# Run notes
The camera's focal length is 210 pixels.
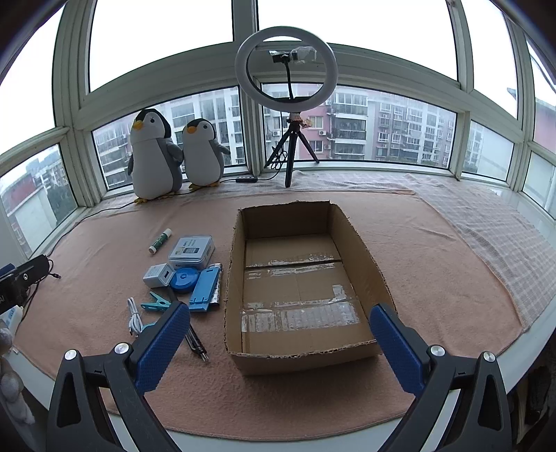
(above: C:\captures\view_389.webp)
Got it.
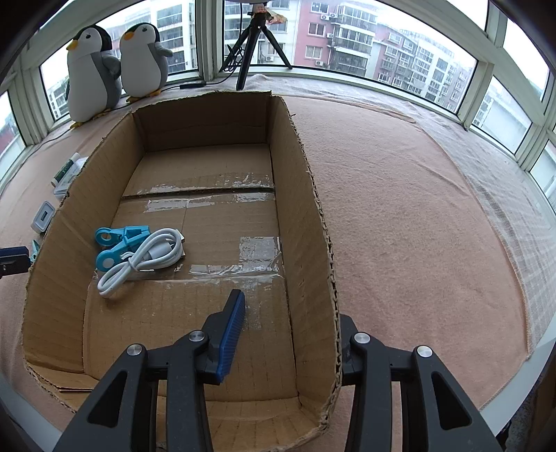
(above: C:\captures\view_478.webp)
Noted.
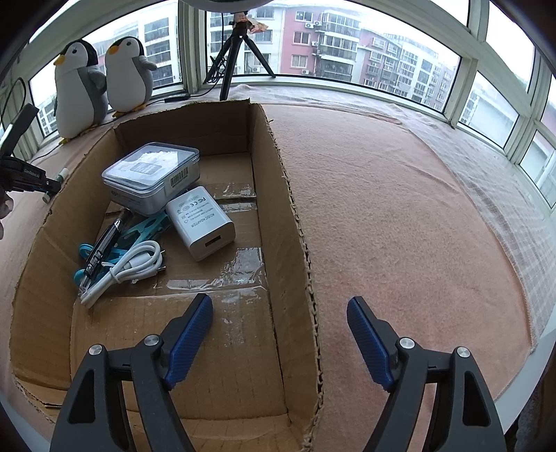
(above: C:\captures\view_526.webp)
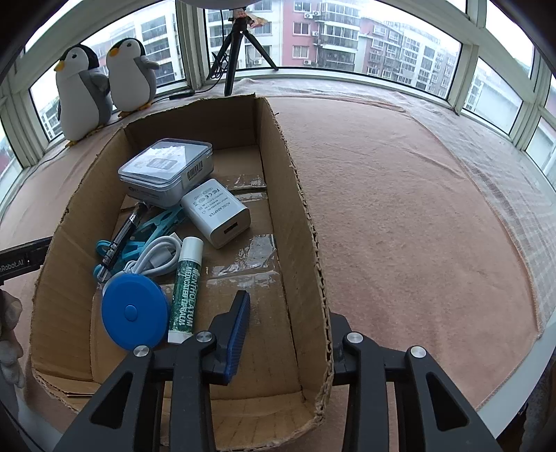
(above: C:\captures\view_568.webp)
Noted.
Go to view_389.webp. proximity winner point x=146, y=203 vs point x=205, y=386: point x=205, y=386
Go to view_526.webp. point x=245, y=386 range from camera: 9.7 cm
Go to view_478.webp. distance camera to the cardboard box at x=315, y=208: 10.2 cm
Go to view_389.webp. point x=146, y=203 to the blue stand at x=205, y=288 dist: 47.7 cm
